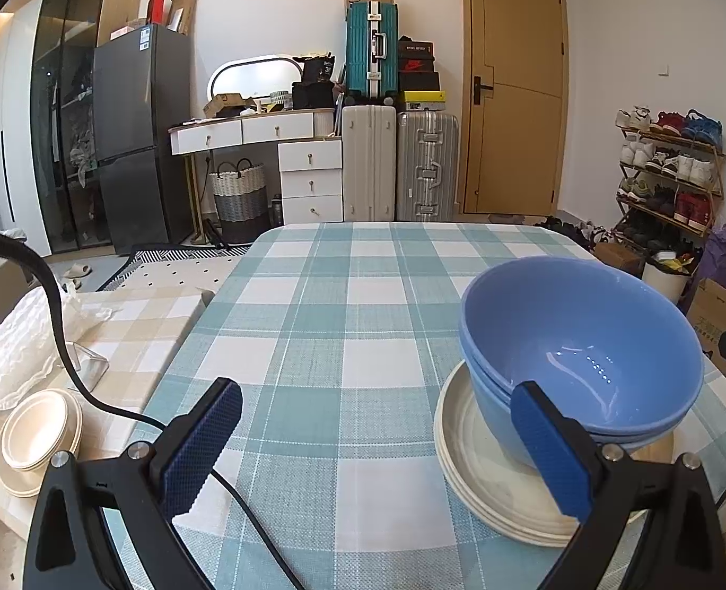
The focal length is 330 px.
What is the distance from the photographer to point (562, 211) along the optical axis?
279.8 centimetres

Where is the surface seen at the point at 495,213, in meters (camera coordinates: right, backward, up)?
(1.269, -2.879, 0.781)

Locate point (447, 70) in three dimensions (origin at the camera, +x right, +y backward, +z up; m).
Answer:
(0.716, -2.264, 1.945)

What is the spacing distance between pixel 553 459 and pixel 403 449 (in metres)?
0.212

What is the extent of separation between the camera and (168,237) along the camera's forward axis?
2.063m

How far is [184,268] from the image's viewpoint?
1791 mm

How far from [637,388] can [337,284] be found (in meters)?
0.452

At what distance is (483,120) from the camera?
246.7 centimetres

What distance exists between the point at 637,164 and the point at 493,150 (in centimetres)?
141.5

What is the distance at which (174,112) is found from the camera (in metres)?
1.878

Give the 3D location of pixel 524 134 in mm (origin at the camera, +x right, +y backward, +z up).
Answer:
(1503, -2520, 1507)

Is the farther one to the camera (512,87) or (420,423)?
(512,87)

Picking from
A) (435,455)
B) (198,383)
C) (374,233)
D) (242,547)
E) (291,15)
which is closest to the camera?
(242,547)

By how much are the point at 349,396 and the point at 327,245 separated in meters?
0.418

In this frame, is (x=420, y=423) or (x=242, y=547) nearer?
(x=242, y=547)

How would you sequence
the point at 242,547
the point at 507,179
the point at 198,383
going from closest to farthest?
the point at 242,547 → the point at 198,383 → the point at 507,179

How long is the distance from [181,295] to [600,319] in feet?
2.739

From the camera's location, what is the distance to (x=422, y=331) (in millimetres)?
427

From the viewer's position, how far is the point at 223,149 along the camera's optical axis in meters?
2.112

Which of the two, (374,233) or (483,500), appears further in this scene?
(374,233)

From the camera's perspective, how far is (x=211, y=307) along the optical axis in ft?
1.564

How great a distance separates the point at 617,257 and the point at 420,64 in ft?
6.430

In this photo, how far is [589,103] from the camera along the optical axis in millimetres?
2053
